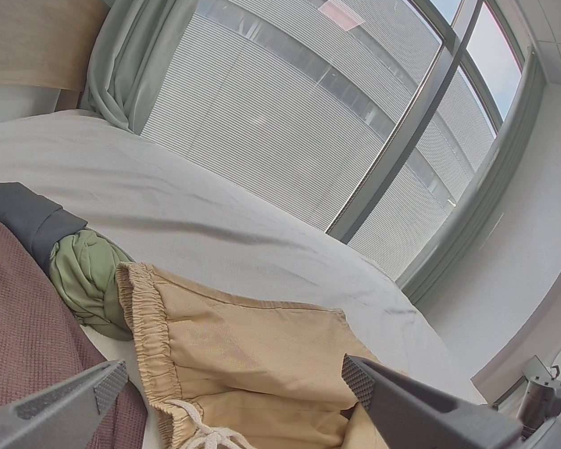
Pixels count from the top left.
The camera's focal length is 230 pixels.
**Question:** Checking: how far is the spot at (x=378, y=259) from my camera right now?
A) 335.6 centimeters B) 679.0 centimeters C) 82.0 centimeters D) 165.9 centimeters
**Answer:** D)

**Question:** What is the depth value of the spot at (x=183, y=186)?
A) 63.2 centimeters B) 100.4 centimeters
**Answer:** A)

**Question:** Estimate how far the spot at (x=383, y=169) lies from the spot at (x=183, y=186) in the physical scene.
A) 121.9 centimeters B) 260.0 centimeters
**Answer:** A)

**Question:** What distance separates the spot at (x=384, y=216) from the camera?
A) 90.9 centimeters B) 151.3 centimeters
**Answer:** B)

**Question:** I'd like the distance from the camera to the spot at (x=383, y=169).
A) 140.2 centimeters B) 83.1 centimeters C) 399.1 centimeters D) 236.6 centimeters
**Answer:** A)

